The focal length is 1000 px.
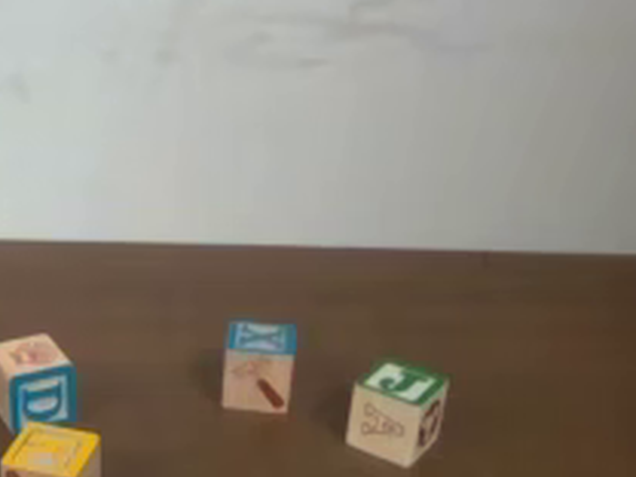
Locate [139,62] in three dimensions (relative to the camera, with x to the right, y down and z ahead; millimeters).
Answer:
(-105, -102, 583)

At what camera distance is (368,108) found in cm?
61.5

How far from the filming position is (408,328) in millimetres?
553

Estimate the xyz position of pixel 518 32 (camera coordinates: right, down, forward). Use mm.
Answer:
(106, -113, 611)

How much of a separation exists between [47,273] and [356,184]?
0.20 meters

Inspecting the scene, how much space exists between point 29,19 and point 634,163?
368 millimetres

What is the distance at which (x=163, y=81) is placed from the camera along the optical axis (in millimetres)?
590

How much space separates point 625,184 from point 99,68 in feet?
1.06

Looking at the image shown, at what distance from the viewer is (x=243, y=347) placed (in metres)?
0.45

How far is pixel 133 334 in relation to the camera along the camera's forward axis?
0.51 m

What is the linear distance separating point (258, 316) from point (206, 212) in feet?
0.34

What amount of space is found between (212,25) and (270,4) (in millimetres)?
34

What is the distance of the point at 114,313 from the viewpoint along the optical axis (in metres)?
0.53

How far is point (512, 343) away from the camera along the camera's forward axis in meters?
0.55

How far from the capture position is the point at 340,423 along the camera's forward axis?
0.46 metres

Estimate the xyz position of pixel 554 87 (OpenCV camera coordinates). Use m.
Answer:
(0.130, -0.084, 0.628)

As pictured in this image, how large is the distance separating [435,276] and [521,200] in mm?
78

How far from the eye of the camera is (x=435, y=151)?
63.2 centimetres
